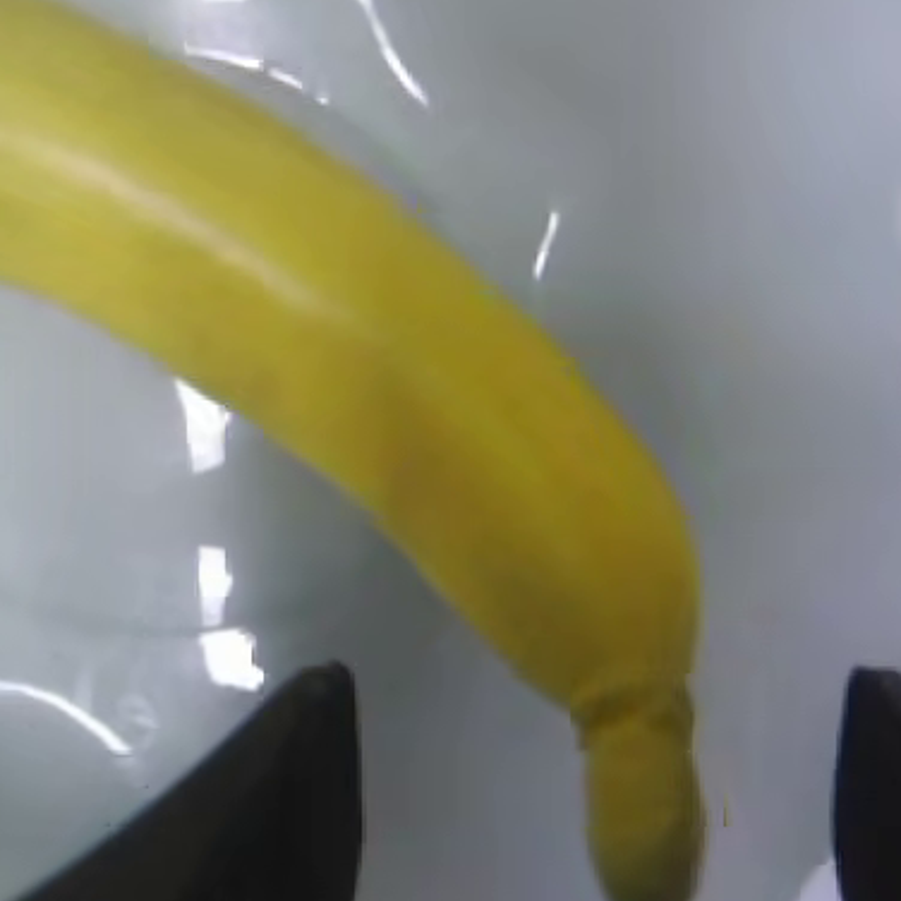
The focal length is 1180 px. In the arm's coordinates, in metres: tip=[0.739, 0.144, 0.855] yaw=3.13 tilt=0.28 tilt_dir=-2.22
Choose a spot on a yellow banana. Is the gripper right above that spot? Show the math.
Yellow banana: pixel (283, 315)
Going straight down, the gripper lands at: (514, 591)
Error right in the picture ~ -0.033 m
Error up in the picture ~ 0.047 m
Picture right, in the arm's axes = (cos(yaw), sin(yaw)) = (cos(3.13), sin(3.13)) = (-1.000, 0.012)
Picture up, in the arm's axes = (-sin(yaw), cos(yaw)) = (-0.012, -1.000)
Move = error right * picture right + error up * picture up = -0.033 * (-1.000, 0.012) + 0.047 * (-0.012, -1.000) = (0.032, -0.047) m
Goal = tip + move = (0.739, 0.144) + (0.032, -0.047) = (0.771, 0.097) m
Length of the move = sqrt(0.032**2 + (-0.047)**2) = 0.057 m
Lined up (within 0.02 m)? 0.057 >= 0.02, so no
